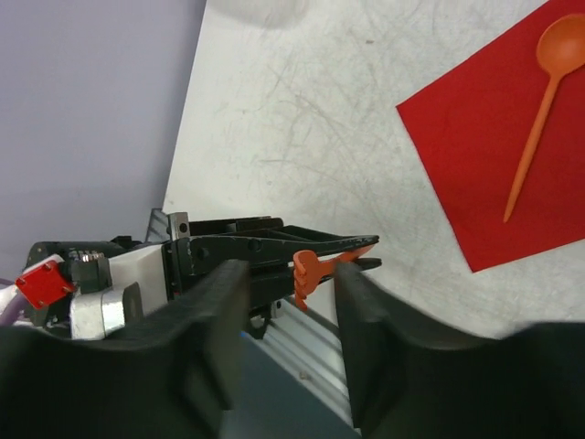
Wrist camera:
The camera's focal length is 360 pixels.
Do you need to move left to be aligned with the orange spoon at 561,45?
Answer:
no
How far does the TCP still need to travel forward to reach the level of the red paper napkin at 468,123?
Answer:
approx. 22.1 cm
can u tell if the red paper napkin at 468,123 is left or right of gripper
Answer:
right
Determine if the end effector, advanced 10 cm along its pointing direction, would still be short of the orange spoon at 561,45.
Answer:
yes
